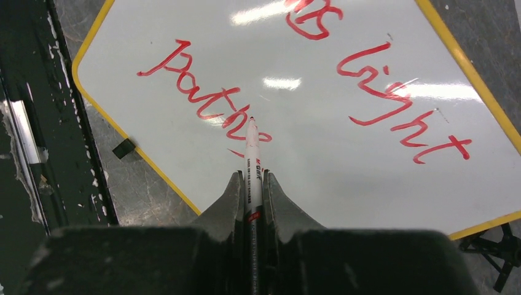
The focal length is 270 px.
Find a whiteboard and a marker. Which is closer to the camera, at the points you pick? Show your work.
Whiteboard: at (344, 76), depth ≈ 20.0 cm
Marker: at (252, 153), depth ≈ 15.5 cm
Comparison: 15.5 < 20.0
Closer to the camera: marker
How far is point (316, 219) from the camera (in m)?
0.26
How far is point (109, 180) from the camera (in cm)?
30.5
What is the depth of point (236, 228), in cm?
7.5
